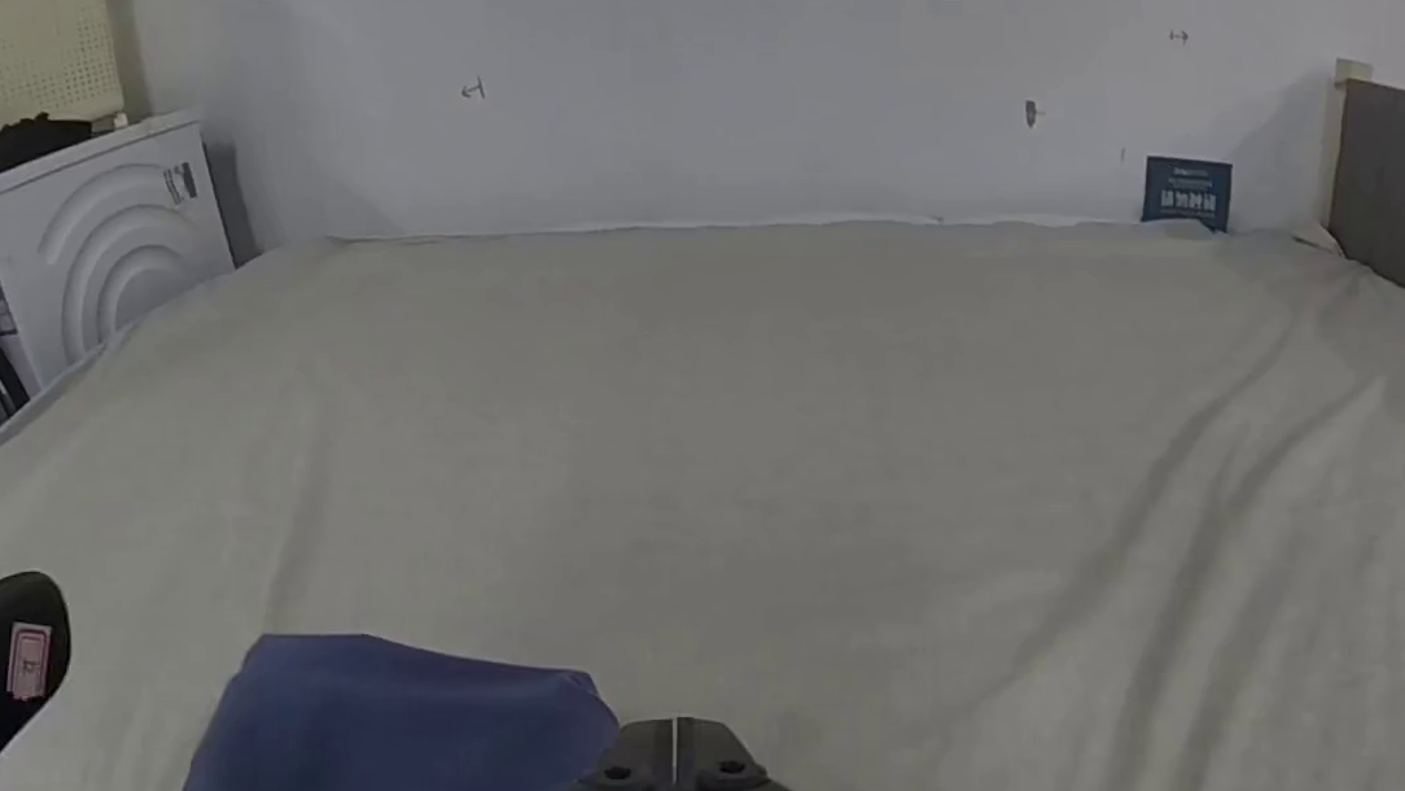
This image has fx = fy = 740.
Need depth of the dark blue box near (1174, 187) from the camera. about 1075 mm
